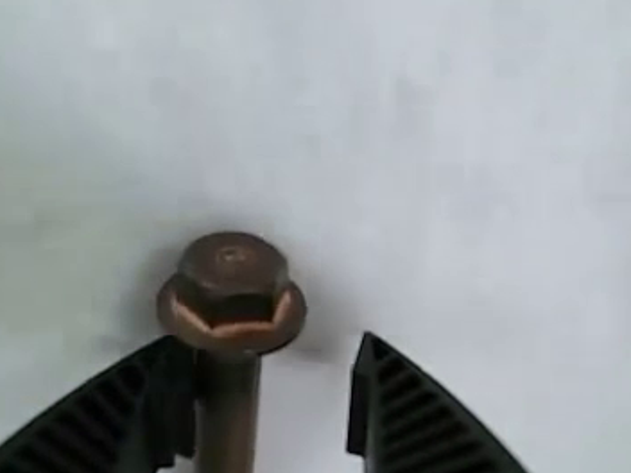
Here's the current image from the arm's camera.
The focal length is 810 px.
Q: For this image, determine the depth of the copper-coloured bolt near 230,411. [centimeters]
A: approx. 12.4 centimeters
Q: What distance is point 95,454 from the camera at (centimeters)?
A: approx. 10.1 centimeters
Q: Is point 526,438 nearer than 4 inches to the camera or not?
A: nope
